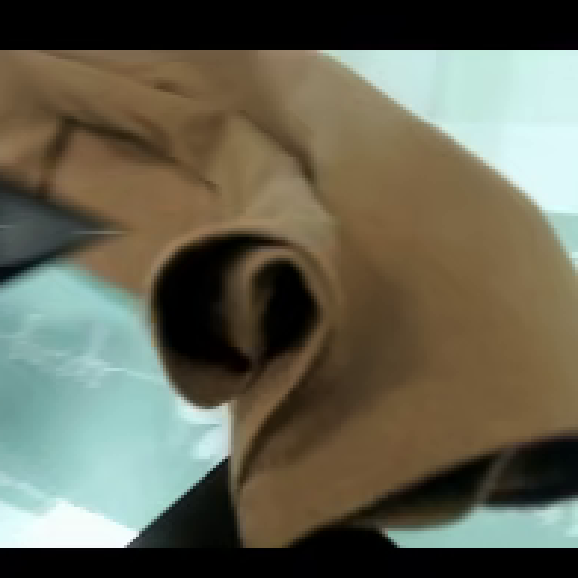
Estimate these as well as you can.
Query: Now determine: the spot at pixel column 114, row 348 or the spot at pixel column 555, row 223, which is farther from the camera?
Result: The spot at pixel column 114, row 348.
Query: Distance from camera to the spot at pixel column 176, row 487: does it exceed 300mm? Answer yes or no.
Result: Yes.
Query: Assess if the spot at pixel column 214, row 481 is at a larger distance from the camera than the spot at pixel column 529, row 164. Answer yes or no.
Result: No.
Query: Depth reading at the spot at pixel column 535, row 90, in millimeters?
Result: About 347mm.
Query: From the camera, how far is the spot at pixel column 523, row 185, in millimeters?
Result: About 350mm.
